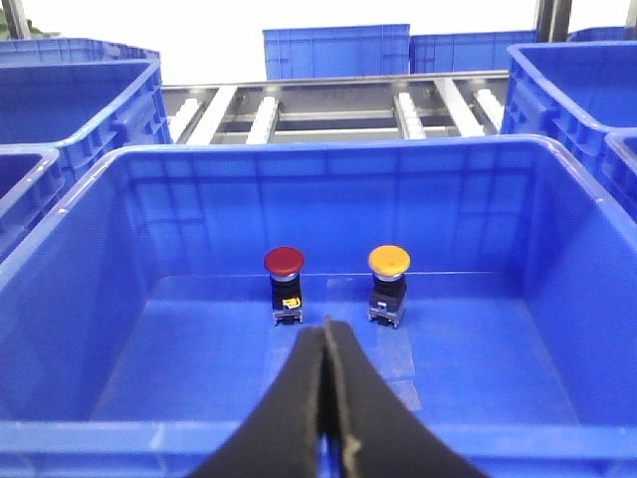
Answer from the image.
**To help someone find the glossy red round-capped button at (284, 261), should I tell them to look right of the orange-yellow round-capped button at (390, 261) in the image?**
no

**If the glossy red round-capped button at (284, 261) were moved slightly rightward in the frame, would it get farther from the orange-yellow round-capped button at (390, 261) in the image?**
no

